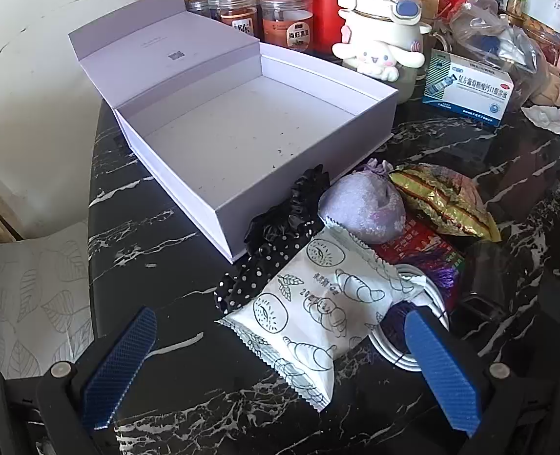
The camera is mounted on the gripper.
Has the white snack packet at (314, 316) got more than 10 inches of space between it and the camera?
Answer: no
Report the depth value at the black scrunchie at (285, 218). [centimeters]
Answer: around 21.6 centimeters
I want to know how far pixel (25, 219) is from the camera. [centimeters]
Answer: around 65.2 centimeters
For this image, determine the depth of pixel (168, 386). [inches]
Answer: around 7.0 inches
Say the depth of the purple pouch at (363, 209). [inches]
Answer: around 8.0 inches
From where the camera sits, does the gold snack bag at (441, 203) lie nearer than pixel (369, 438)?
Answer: no
